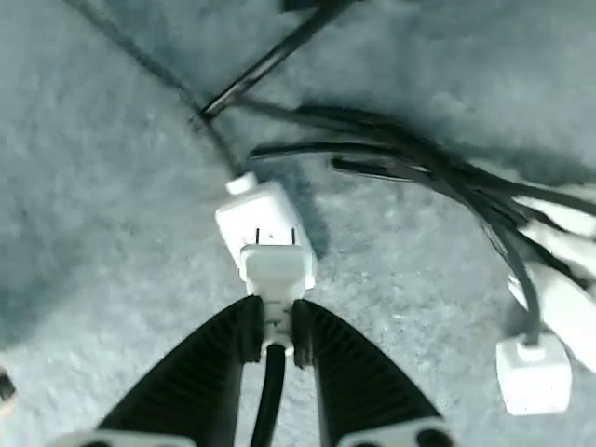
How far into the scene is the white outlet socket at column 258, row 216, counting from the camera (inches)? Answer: 6.9 in, roughly.
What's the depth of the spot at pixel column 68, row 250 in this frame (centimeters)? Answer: Its depth is about 20.1 cm.
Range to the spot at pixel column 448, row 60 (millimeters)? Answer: The depth is 166 mm.
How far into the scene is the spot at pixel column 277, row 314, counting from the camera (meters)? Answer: Roughly 0.122 m from the viewpoint.
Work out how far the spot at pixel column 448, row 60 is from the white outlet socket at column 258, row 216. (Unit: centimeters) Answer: About 9.8 cm, straight-line.
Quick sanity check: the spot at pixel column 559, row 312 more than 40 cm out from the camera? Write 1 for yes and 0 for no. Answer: 0
